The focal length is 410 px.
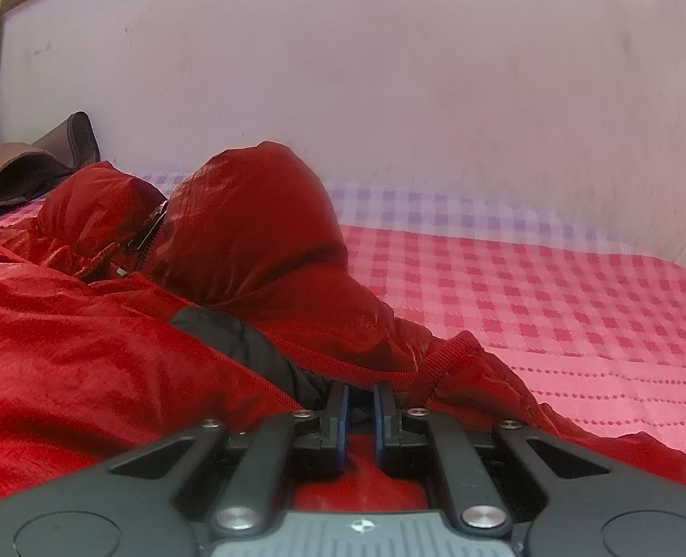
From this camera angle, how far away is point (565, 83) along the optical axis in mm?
322

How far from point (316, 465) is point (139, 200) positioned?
0.561 ft

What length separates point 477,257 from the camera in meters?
0.341

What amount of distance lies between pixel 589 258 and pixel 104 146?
628mm

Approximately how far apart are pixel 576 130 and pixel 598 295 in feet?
0.504

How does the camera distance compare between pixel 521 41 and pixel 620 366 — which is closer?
pixel 620 366

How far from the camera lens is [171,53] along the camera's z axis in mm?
439

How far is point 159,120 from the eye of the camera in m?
0.484

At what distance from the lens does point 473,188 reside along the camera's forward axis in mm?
391

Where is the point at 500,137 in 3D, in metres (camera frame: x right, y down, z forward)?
(0.145, -0.133, 0.364)

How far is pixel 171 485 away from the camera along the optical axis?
0.064 meters

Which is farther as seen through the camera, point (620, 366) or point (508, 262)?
point (508, 262)

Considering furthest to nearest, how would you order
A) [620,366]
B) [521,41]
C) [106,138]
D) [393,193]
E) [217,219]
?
[106,138] → [393,193] → [521,41] → [620,366] → [217,219]

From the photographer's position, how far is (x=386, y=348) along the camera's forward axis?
15.2 cm

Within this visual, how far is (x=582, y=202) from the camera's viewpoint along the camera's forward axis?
356 mm

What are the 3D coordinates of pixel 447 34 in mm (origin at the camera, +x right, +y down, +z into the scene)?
(95, -230, 343)

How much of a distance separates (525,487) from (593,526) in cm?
1.9

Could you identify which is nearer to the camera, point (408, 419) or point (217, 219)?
point (408, 419)

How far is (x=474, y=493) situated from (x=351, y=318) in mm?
106

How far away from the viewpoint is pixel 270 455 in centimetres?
7.6

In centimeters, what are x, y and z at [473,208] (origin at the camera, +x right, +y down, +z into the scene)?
(12.2, -6.6, 38.5)

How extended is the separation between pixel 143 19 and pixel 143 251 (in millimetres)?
428

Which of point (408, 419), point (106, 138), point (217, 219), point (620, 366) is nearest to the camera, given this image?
point (408, 419)
